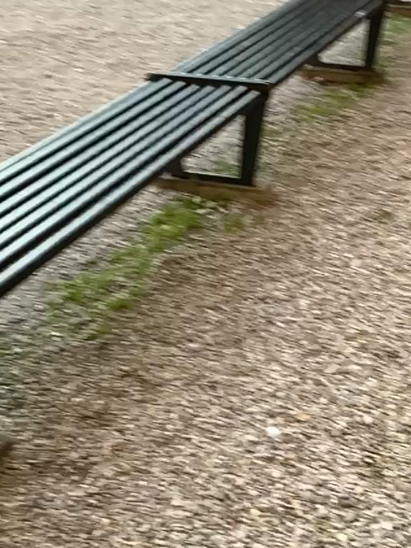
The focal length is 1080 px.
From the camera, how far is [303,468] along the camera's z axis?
8.97ft

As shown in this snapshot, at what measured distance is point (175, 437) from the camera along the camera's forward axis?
9.44ft

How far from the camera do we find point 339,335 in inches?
132

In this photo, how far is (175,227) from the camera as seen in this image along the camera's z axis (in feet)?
13.6

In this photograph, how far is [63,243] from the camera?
405 cm

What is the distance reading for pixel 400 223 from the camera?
4145mm

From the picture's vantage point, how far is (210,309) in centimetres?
353

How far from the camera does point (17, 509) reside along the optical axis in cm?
263
